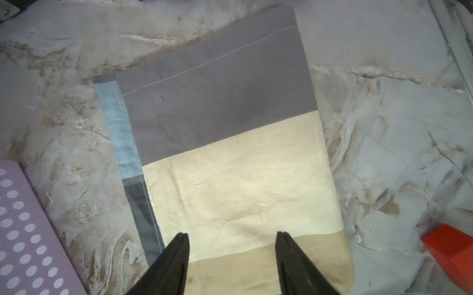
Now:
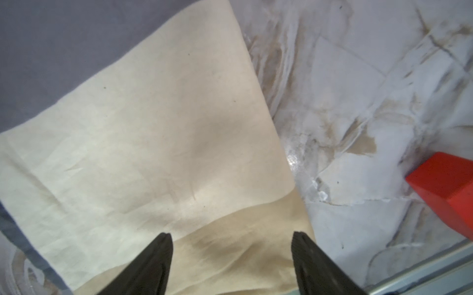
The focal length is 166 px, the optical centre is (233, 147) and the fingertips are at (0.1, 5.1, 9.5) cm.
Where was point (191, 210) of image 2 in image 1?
[271, 228]
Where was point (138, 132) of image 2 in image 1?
[247, 171]
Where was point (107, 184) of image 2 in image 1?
[217, 198]
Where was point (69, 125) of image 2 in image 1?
[208, 159]
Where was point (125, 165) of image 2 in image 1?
[231, 189]
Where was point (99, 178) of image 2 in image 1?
[212, 194]
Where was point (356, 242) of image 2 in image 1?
[380, 282]
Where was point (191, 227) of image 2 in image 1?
[270, 240]
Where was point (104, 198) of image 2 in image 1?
[213, 208]
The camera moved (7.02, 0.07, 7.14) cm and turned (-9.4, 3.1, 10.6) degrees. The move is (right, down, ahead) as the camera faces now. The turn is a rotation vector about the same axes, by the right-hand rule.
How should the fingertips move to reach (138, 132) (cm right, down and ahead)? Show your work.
In image 1: (247, 171)
Lens distortion: small
With the camera's turn undone = (247, 171) rotated by (9.4, -3.1, -10.6) degrees = (240, 142)
Parallax in x = 240 − 138 = 102 px
Pixels from centre = 240 − 233 = 7 px
Depth = (focal length × move right − pixels from centre × move ahead) / parallax = (166 × 7.02 − 7 × 7.14) / 102 = (1165.32 − 49.98) / 102 = 1115.34 / 102 = 10.9 cm
Right of the camera = (x − centre x) × depth / focal length = (138 − 233) × 10.9 / 166 = -6.2 cm
Down from the camera = (y − centre y) × depth / focal length = (132 − 147) × 10.9 / 166 = -1.0 cm
Offset = (right, down, depth) − fingertips = (-6.2, -1.0, 10.9) − (0.1, 5.1, 9.5) = (-6.3, -6.1, 1.4) cm
Between the fingers? no
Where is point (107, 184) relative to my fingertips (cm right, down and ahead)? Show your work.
In image 1: (217, 198)
Lens distortion: small
With the camera's turn undone = (217, 198) rotated by (9.4, -3.1, -10.6) degrees = (216, 172)
Parallax in x = 216 − 107 = 109 px
Pixels from centre = 216 − 233 = -17 px
Depth = (focal length × move right − pixels from centre × move ahead) / parallax = (166 × 7.02 − (-17) × 7.14) / 109 = (1165.32 − (-121.38)) / 109 = 1286.7 / 109 = 11.8 cm
Right of the camera = (x − centre x) × depth / focal length = (107 − 233) × 11.8 / 166 = -9.0 cm
Down from the camera = (y − centre y) × depth / focal length = (184 − 147) × 11.8 / 166 = 2.6 cm
Offset = (right, down, depth) − fingertips = (-9.0, 2.6, 11.8) − (0.1, 5.1, 9.5) = (-9.1, -2.5, 2.3) cm
Between the fingers? no
